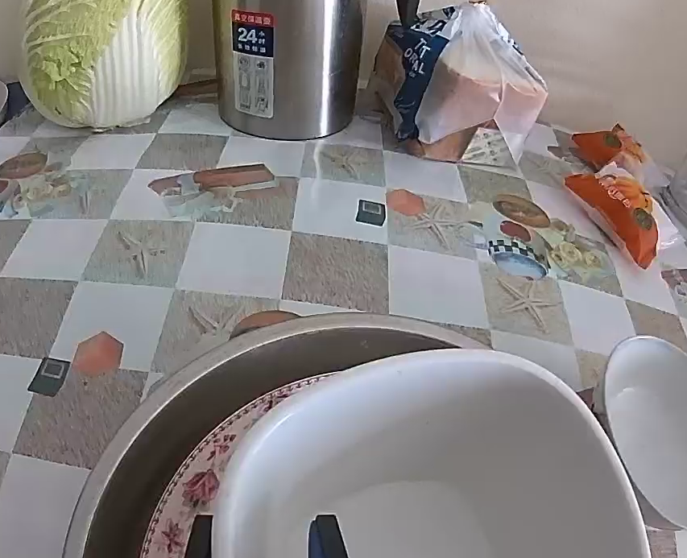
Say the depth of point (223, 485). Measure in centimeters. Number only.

9.4

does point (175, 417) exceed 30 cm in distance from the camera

No.

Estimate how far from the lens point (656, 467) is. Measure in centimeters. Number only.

24.4

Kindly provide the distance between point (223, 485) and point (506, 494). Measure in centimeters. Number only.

9.1

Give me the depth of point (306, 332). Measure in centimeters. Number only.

19.3

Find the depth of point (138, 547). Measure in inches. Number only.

5.6

